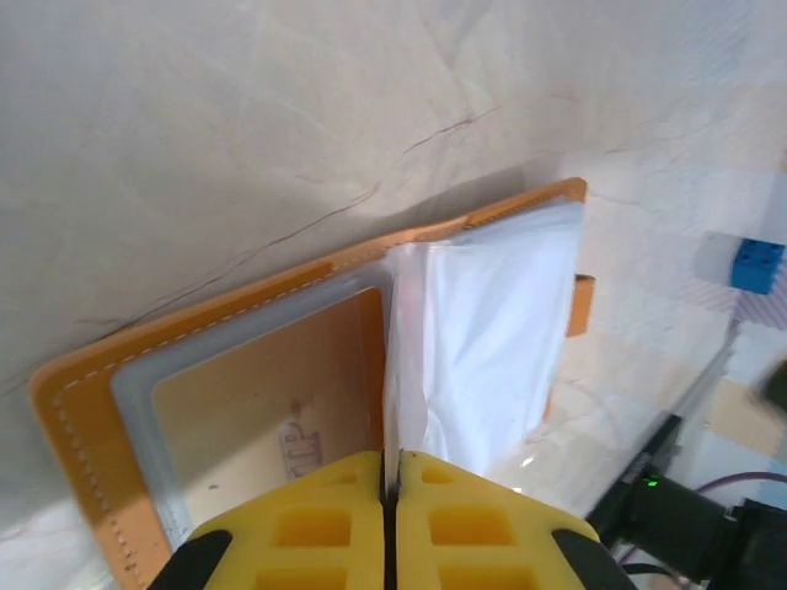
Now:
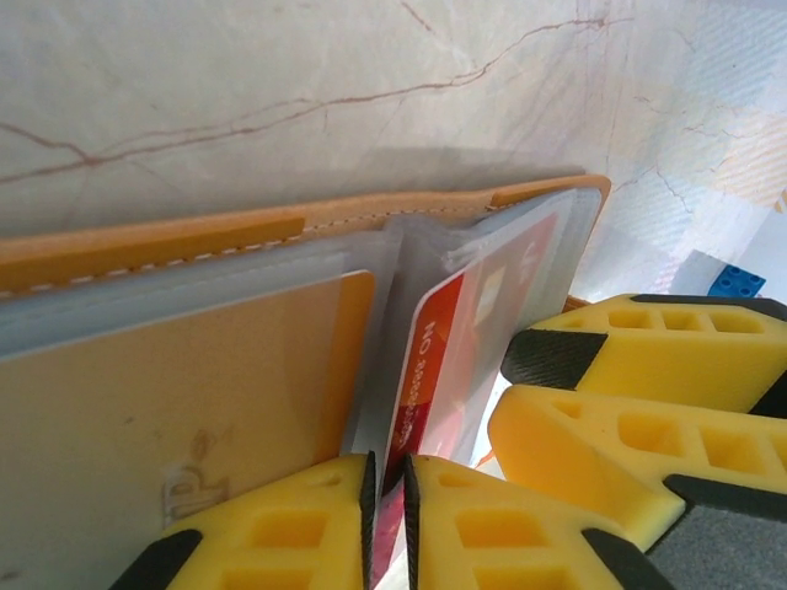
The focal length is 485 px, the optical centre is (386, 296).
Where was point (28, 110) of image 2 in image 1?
[93, 308]
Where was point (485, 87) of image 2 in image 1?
[381, 197]
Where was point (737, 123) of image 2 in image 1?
[670, 128]
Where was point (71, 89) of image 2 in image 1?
[112, 291]
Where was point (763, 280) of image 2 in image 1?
[782, 247]
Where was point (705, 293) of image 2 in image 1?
[727, 271]
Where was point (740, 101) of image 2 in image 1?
[663, 111]
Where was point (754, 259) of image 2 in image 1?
[780, 225]
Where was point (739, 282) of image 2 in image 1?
[759, 253]
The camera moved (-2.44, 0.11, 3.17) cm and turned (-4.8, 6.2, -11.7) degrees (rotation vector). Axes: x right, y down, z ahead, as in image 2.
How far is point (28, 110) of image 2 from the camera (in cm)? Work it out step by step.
Same point in image 1: (93, 308)
Lens distortion: small
With the camera's turn undone = (93, 308) rotated by (4.8, -6.2, 11.7) degrees = (22, 197)
Disparity in y = 197 - 110 = 87 px
Pixels from centre = 197 - 296 = -99 px
Depth = (focal length * move down - pixels from centre * move ahead) / disparity = (485 * 0.11 - (-99) * 3.17) / 87 = (53.35 - (-313.83)) / 87 = 367.18 / 87 = 4.2 cm
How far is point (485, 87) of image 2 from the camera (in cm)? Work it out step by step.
Same point in image 1: (381, 197)
Lens distortion: small
With the camera's turn undone = (381, 197) rotated by (4.8, -6.2, 11.7) degrees = (353, 149)
Disparity in x = 353 - 485 = -132 px
Pixels from centre = 353 - 386 = -33 px
Depth = (focal length * move right - pixels from centre * move ahead) / disparity = (485 * (-2.44) - (-33) * 3.17) / (-132) = (-1183.4 - (-104.61)) / (-132) = -1078.79 / (-132) = 8.2 cm
